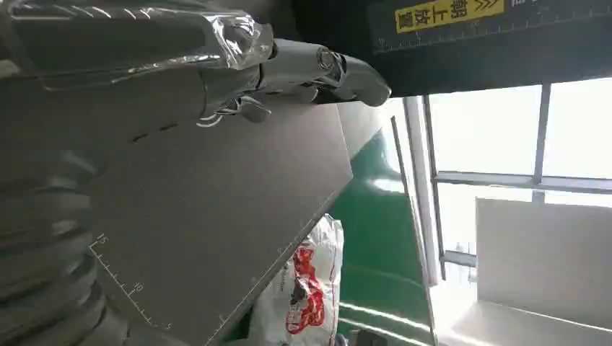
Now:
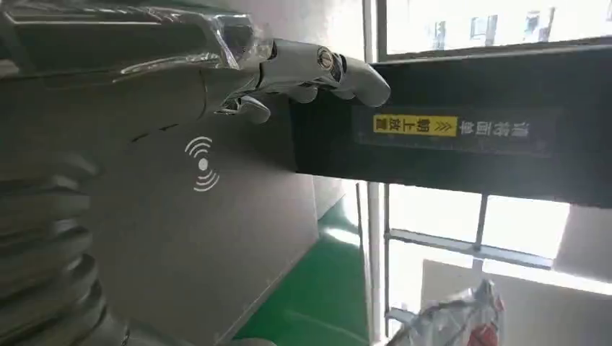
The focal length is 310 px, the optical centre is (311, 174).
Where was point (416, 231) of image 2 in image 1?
[467, 171]
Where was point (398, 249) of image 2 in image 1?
[447, 191]
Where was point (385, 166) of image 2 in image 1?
[416, 76]
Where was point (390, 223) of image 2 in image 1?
[437, 166]
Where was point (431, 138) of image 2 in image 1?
[470, 24]
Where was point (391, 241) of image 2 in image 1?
[439, 184]
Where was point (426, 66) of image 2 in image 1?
out of view
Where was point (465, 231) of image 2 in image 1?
[521, 163]
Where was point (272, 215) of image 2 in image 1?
[295, 153]
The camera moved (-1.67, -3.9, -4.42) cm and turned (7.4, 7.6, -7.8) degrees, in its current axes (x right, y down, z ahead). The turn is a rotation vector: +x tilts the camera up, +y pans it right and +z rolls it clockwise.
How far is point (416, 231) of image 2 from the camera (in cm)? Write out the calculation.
Same point in image 1: (467, 171)
Lens distortion: small
Corrected for the turn = (467, 171) rotated by (-7.4, -7.6, 7.8) degrees = (416, 228)
Shift in y = 228 − 231 = -3 px, too small to triangulate
Depth by eye ≈ 272.6 cm
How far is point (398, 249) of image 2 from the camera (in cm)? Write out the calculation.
Same point in image 1: (447, 191)
Lens distortion: small
Corrected for the turn = (447, 191) rotated by (-7.4, -7.6, 7.8) degrees = (396, 245)
Shift in y = 245 − 249 = -4 px, too small to triangulate
Depth by eye ≈ 274.8 cm
